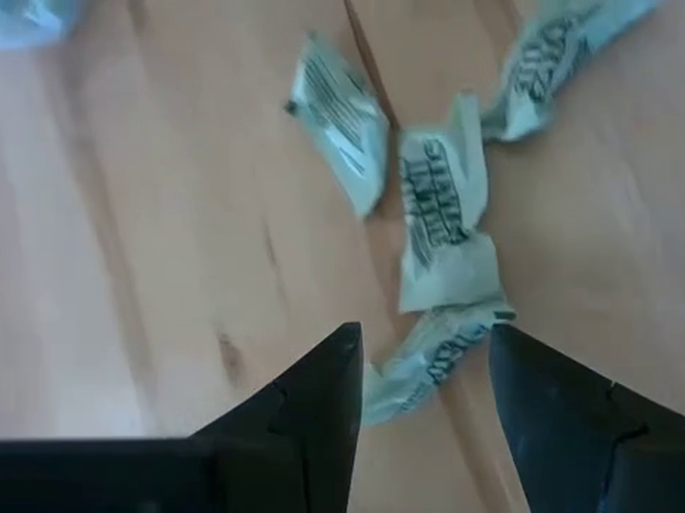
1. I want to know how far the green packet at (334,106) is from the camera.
About 14 cm.
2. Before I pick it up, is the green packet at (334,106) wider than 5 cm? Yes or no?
No.
